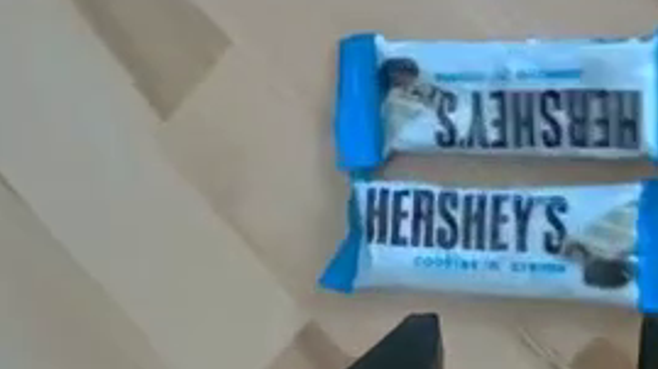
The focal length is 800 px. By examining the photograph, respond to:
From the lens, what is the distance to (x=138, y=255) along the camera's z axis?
24.7cm

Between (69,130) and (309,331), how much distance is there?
0.095 m

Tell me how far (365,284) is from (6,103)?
0.420 feet

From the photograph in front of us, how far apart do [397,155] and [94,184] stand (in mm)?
96

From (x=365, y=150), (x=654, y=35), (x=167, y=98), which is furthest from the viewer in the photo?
(x=167, y=98)

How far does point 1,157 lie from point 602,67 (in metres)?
0.184

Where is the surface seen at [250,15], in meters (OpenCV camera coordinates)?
(-0.020, -0.046, 0.228)

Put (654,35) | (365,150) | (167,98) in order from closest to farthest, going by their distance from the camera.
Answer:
1. (654,35)
2. (365,150)
3. (167,98)

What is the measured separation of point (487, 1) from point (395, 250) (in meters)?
0.069

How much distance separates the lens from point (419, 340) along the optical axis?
93mm

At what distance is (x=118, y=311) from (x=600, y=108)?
0.507 feet

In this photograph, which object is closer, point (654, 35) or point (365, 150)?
point (654, 35)

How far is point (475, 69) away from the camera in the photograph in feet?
0.636

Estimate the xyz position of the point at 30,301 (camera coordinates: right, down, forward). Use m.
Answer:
(-0.090, 0.037, 0.263)

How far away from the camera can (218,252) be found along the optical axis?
23.6 centimetres

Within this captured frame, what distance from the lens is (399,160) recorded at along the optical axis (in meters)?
0.212

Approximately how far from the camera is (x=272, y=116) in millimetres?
227

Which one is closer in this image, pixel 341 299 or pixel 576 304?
pixel 576 304

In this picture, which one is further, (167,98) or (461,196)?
(167,98)

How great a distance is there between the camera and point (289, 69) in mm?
224

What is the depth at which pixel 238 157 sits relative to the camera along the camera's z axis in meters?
0.232

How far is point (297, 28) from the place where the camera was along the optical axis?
22.3 centimetres

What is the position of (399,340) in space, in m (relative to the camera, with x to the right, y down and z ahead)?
(0.009, 0.019, 0.094)
